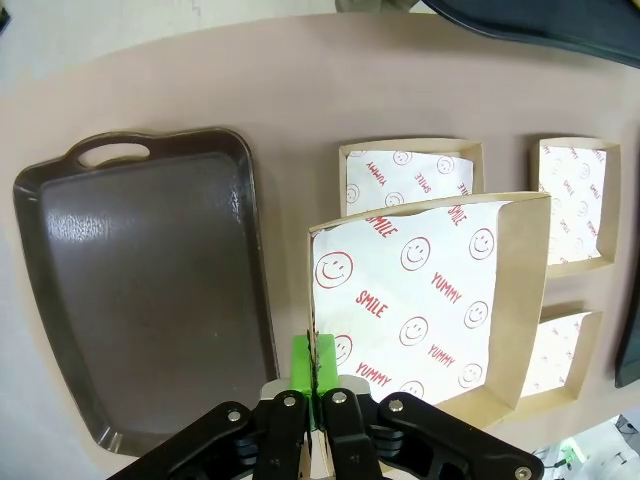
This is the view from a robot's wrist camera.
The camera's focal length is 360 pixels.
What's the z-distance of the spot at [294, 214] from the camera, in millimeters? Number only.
338
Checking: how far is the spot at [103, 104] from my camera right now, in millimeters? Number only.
305
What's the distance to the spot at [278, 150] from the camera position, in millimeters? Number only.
322
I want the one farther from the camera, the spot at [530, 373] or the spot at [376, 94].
spot at [530, 373]
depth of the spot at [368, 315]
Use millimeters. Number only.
156
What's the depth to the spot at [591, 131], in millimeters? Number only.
317
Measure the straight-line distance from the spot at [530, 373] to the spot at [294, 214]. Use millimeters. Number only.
361
